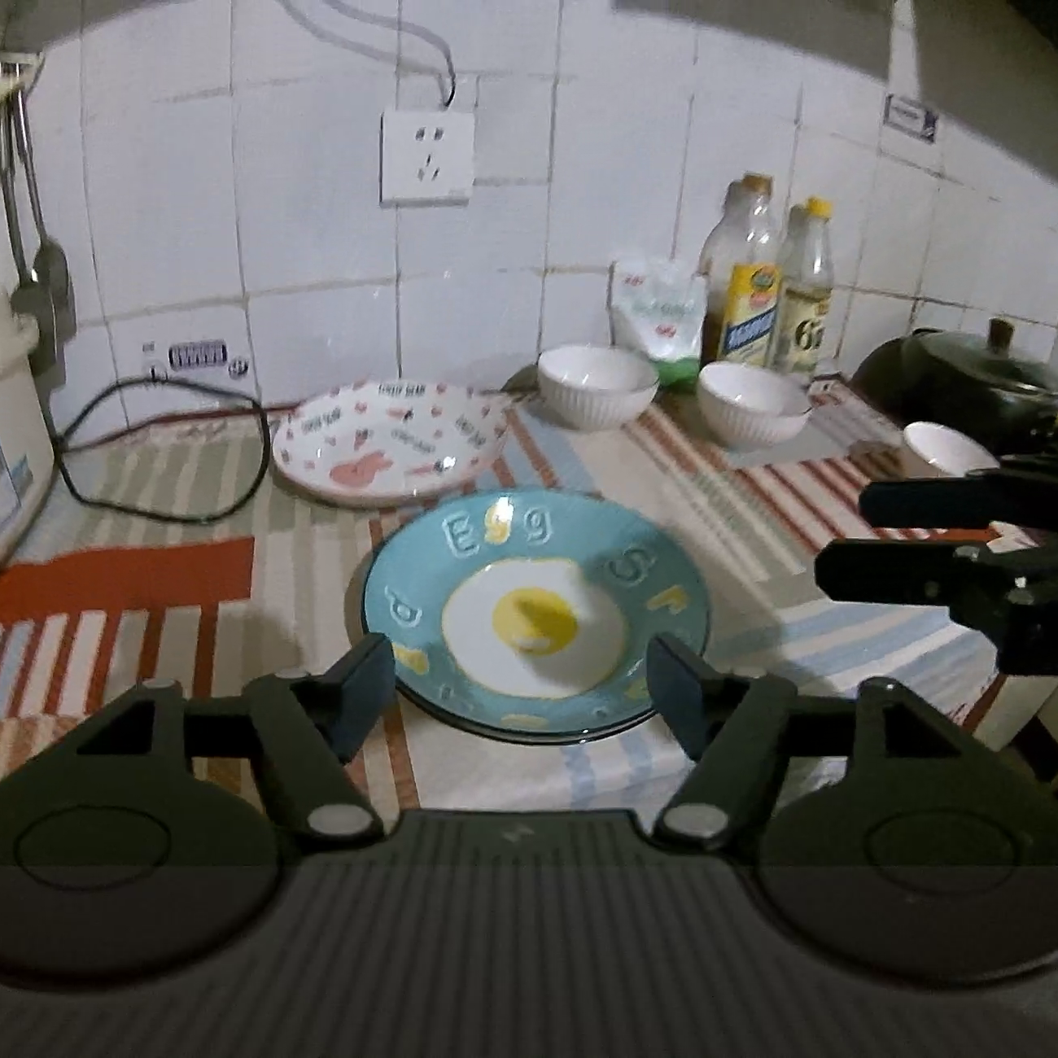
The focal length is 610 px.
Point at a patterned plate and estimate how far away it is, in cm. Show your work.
Position in the image: (518, 608)
Opposite edges: (364, 616), (708, 616)
Size in pixels = 708 − 364 = 344 px
True size ≈ 19.4 cm
Depth = focal length × true size / size in pixels = 610 × 19.4 / 344 = 34.4 cm
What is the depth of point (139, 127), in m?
0.389
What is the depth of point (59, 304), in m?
0.450
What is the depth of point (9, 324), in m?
0.365
